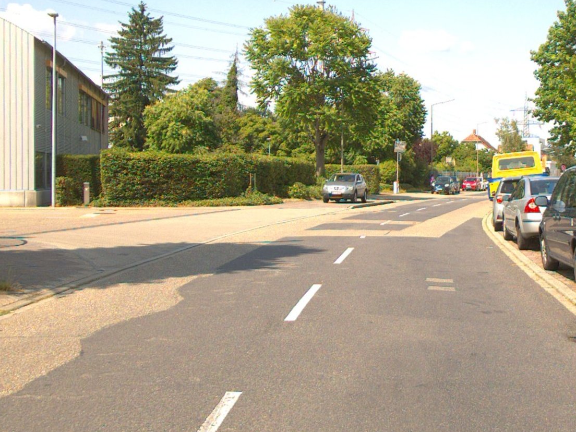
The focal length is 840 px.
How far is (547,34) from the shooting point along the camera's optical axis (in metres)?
49.2

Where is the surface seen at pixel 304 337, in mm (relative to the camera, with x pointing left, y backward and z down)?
(-154, -7882, 1068)

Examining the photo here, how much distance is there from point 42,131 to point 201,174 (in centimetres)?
756

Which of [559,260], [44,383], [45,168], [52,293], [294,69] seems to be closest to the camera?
[44,383]

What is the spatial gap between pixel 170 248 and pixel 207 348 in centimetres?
1071

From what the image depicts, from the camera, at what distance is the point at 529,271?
43.9 feet

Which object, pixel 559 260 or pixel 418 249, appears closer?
pixel 559 260

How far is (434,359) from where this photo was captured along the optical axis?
6.85 meters

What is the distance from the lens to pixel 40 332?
8.74 m

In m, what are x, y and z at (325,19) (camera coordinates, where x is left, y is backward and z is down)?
(-2.38, -53.59, -12.01)

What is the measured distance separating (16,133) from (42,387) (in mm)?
34460

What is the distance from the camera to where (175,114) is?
254ft

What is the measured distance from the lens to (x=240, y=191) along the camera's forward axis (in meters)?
42.1

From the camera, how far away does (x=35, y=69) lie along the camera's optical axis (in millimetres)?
38882

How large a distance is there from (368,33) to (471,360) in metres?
49.4

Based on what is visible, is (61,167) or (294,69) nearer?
(61,167)

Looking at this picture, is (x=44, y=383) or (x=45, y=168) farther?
(x=45, y=168)

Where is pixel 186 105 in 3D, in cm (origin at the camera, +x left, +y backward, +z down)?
(909, -7683, -950)

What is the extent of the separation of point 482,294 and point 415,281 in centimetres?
117

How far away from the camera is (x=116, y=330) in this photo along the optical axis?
840 centimetres

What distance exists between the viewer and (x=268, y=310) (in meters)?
9.30

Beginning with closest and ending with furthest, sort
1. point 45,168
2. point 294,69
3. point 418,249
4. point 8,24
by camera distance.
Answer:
point 418,249 → point 8,24 → point 45,168 → point 294,69

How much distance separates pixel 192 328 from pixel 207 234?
513 inches
